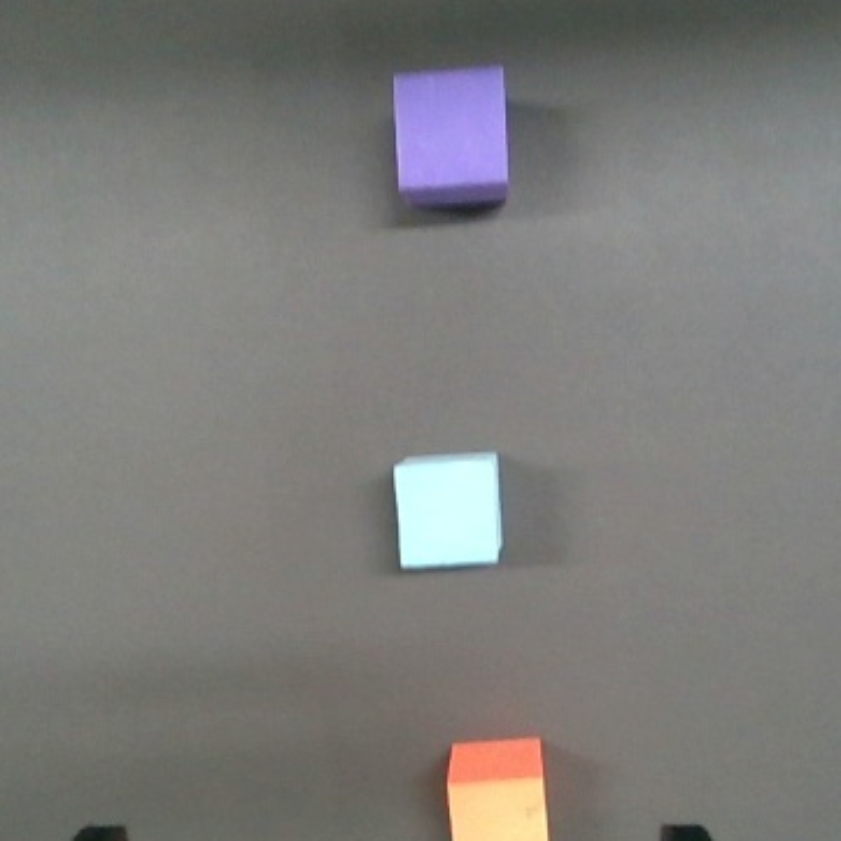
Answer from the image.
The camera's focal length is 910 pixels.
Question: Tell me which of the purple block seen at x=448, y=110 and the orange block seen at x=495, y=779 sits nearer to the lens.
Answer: The purple block is the nearer one.

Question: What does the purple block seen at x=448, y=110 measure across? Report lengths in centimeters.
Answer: roughly 6.1 centimeters

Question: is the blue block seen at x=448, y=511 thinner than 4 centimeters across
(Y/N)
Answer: N.

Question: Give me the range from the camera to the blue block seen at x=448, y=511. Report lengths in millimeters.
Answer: The depth is 519 millimeters.

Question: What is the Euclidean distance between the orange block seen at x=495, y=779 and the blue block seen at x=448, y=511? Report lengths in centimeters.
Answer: It's about 17.8 centimeters.

